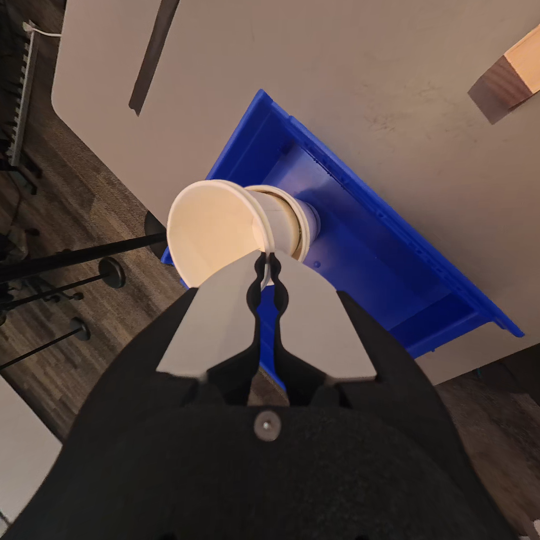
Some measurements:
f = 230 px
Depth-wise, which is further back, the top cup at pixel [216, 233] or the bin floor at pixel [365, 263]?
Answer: bin floor
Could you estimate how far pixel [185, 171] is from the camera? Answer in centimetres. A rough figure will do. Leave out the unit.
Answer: 35
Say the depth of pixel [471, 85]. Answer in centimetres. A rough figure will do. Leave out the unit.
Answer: 21
